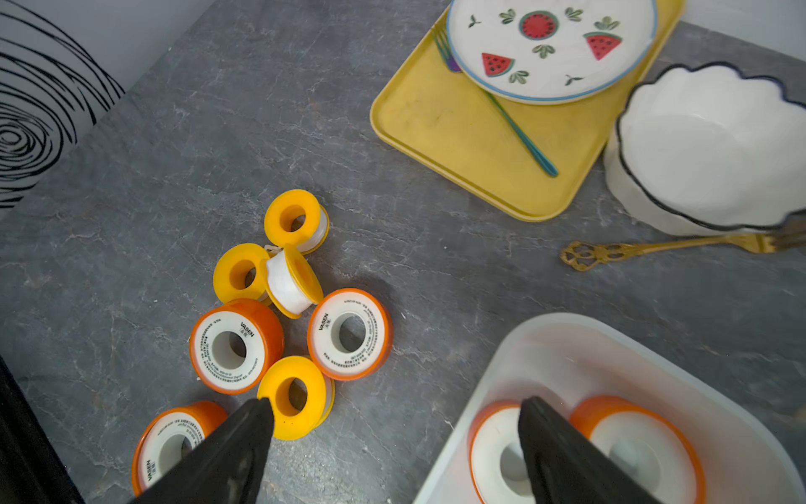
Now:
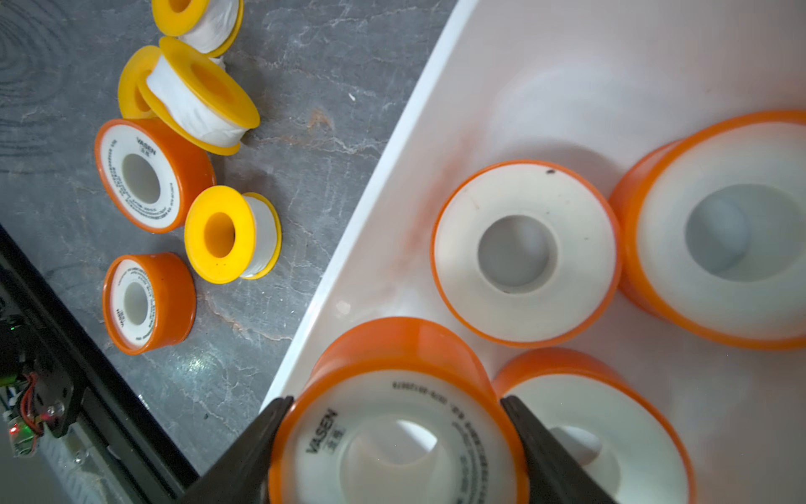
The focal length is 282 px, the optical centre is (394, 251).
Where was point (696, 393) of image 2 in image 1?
out of view
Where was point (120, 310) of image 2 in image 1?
[151, 461]
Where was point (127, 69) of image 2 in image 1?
[228, 254]
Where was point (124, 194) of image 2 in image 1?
[204, 357]
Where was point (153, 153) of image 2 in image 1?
[251, 335]
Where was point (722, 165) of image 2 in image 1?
[617, 432]
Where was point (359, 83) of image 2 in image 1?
[409, 308]
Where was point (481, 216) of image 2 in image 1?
[501, 439]
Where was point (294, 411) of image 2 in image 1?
out of view
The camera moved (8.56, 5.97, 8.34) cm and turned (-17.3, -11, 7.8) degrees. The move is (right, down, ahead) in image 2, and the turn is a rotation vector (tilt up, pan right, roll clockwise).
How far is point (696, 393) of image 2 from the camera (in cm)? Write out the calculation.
Match in image 1: out of view, so can't triangulate
Estimated depth: about 11.4 cm
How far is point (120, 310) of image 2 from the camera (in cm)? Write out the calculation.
Match in image 1: (151, 461)
Lens distortion: small, but non-square pixels can throw off triangulation
Estimated depth: about 22.2 cm
